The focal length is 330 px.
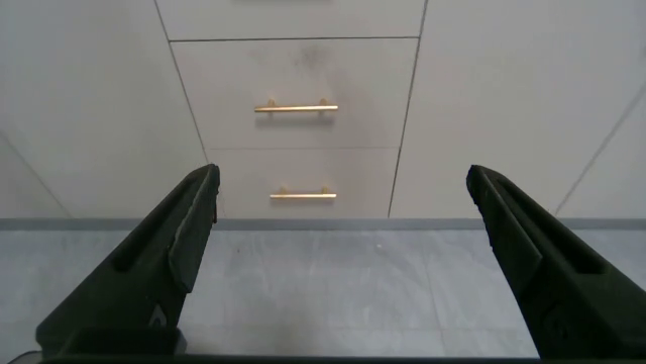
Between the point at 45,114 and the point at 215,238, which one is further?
the point at 215,238

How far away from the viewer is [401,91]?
63.6 centimetres

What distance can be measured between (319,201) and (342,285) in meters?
0.218

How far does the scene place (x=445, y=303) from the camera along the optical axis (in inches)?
30.79

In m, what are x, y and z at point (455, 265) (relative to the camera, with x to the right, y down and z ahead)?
(0.342, 0.220, 0.845)

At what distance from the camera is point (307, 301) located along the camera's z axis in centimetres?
80.3

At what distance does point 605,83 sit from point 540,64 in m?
0.144

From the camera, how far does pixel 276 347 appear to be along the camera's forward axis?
745 millimetres

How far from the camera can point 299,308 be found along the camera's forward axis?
0.793 m

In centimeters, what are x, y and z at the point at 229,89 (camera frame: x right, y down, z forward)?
(-17.6, -17.1, 62.9)

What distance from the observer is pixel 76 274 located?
2.898 feet

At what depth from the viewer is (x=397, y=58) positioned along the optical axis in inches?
23.23

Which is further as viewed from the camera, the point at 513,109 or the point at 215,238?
the point at 215,238

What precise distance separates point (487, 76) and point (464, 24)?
0.115m

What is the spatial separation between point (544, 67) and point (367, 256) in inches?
22.34

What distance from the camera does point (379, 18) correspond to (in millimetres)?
543

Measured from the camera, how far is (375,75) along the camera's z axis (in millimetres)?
613

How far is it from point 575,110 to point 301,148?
56.9 centimetres

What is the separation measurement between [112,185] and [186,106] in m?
0.351

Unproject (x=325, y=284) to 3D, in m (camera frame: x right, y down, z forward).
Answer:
(0.009, 0.262, 0.825)

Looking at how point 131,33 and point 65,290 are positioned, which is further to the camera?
point 65,290
